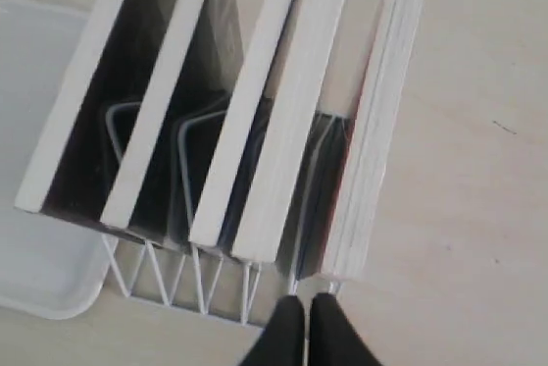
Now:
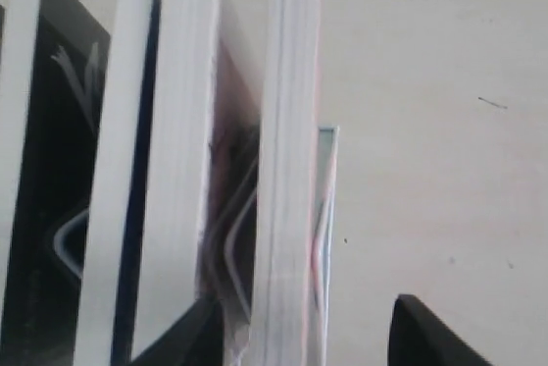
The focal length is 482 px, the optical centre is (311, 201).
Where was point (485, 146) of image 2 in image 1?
[493, 162]
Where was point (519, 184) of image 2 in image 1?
[515, 198]
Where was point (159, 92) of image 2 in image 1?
[299, 28]
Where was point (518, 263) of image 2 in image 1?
[504, 262]
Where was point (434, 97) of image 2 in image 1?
[458, 114]
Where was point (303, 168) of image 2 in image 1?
[394, 100]
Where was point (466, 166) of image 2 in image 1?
[474, 174]
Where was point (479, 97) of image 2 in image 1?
[495, 121]
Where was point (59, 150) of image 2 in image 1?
[200, 62]
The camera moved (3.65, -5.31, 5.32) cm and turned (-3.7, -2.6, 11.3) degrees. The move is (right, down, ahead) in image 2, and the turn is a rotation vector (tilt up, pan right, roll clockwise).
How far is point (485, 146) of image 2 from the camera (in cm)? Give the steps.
Same point in image 1: (493, 162)
Lens distortion: small
Corrected for the turn = (493, 162) rotated by (3.7, 2.6, -11.3) degrees = (506, 91)
Disparity in y = 91 - 146 = -55 px
Pixels from centre = 91 - 201 = -110 px
Depth = (focal length * move down - pixels from centre * move ahead) / disparity = (482 * (-5.31) - (-110) * 5.32) / (-55) = (-2559.42 - (-585.2)) / (-55) = -1974.22 / (-55) = 35.9 cm
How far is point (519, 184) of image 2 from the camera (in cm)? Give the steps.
Same point in image 1: (515, 198)
Lens distortion: small
Corrected for the turn = (515, 198) rotated by (3.7, 2.6, -11.3) degrees = (535, 123)
Disparity in y = 123 - 184 = -61 px
Pixels from centre = 123 - 201 = -78 px
Depth = (focal length * move down - pixels from centre * move ahead) / disparity = (482 * (-5.31) - (-78) * 5.32) / (-61) = (-2559.42 - (-414.96)) / (-61) = -2144.46 / (-61) = 35.2 cm
